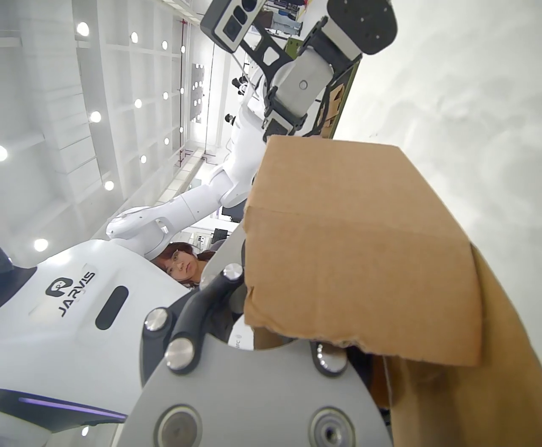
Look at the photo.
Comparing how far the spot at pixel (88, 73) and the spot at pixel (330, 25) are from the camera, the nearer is the spot at pixel (330, 25).
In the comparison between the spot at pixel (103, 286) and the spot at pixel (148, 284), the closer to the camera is the spot at pixel (103, 286).
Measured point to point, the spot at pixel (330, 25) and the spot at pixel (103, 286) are 43 cm apart.
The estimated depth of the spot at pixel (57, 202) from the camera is 347 cm.
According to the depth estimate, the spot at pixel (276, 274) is 6 cm from the camera.
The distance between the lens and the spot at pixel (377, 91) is 43 cm.
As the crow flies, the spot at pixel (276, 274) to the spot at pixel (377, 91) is 53 cm.
